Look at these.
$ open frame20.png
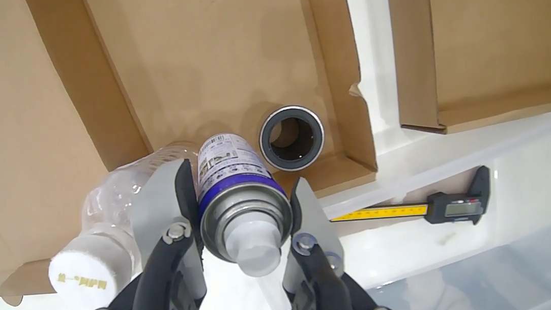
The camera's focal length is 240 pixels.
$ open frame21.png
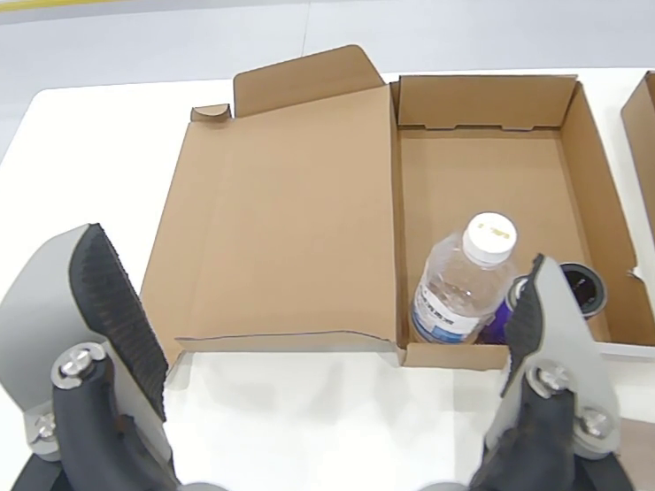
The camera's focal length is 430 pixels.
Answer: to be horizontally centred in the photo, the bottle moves left.
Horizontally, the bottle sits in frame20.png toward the left.
